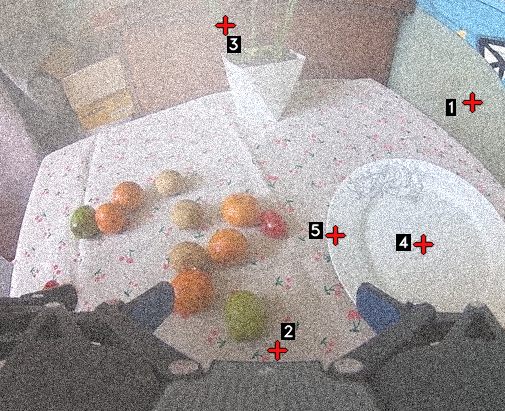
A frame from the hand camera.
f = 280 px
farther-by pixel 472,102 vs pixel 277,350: 12.4 cm.
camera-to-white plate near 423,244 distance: 21.7 cm.
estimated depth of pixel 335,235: 21.8 cm.
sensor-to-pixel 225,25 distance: 29.3 cm.
